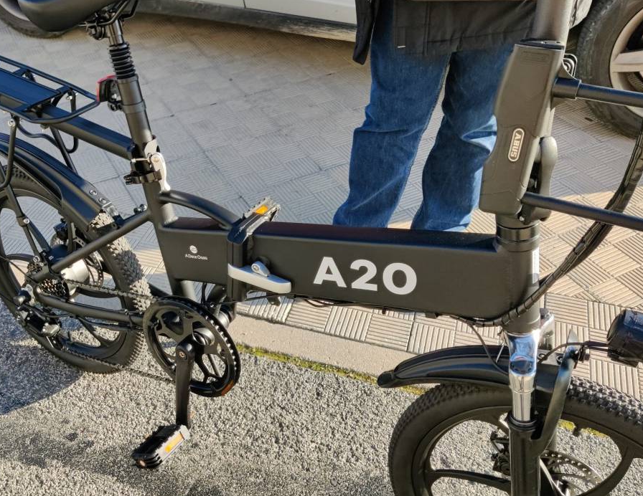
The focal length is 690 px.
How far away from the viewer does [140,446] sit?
2114 mm

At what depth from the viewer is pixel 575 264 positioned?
4.82 feet

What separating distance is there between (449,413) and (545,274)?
4.87ft

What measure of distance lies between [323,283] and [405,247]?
270 mm

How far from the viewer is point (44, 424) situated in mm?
2423

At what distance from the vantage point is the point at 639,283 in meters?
2.88

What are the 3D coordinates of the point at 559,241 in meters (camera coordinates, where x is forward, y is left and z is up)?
(3.10, -1.07, 0.03)

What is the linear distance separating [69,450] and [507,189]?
5.83 feet

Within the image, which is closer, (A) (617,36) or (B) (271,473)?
(B) (271,473)

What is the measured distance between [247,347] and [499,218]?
4.90ft

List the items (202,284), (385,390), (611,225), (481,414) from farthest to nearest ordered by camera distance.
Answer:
(385,390) → (202,284) → (481,414) → (611,225)

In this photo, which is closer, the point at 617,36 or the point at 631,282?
the point at 631,282

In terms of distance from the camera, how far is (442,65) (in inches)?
86.9

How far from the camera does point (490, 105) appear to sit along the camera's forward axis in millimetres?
2417

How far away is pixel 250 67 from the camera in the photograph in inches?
179

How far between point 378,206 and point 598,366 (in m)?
1.01

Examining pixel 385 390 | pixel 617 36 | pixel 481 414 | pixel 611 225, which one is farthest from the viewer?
pixel 617 36

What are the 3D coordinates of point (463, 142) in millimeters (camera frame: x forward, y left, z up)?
(2517, -519, 382)

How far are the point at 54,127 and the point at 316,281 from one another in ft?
2.97

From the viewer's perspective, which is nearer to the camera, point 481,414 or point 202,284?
point 481,414

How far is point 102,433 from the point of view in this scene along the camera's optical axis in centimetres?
239

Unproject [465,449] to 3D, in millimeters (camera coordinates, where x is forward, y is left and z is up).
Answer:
(2268, -476, -667)

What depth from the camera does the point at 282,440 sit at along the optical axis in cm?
236
